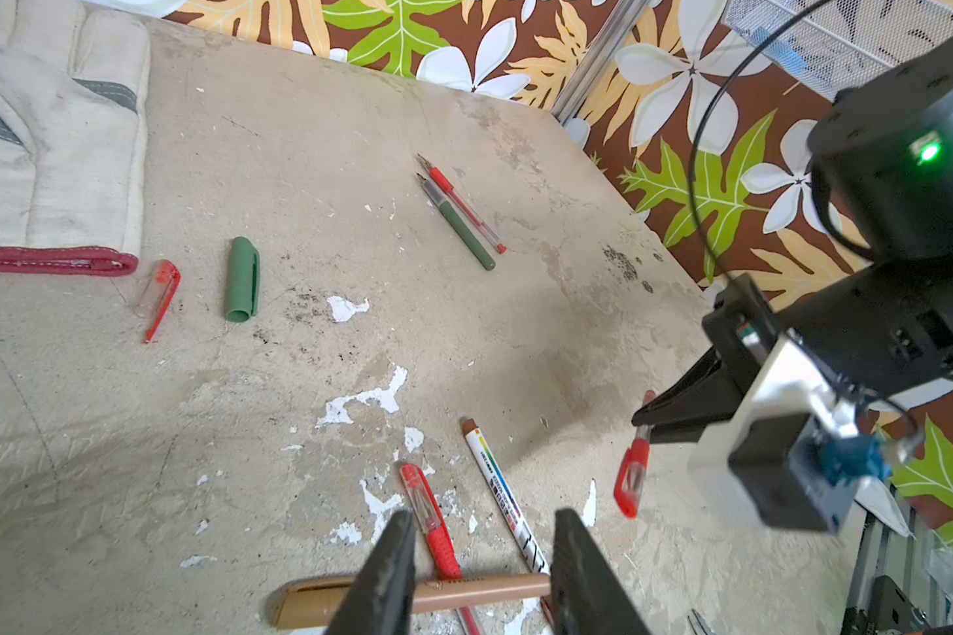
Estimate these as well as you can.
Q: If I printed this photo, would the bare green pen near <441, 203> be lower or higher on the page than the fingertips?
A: Higher
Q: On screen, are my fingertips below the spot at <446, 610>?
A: No
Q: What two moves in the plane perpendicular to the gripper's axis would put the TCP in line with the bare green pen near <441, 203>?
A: 42 mm left / 38 mm down
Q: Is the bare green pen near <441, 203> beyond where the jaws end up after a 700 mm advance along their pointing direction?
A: No
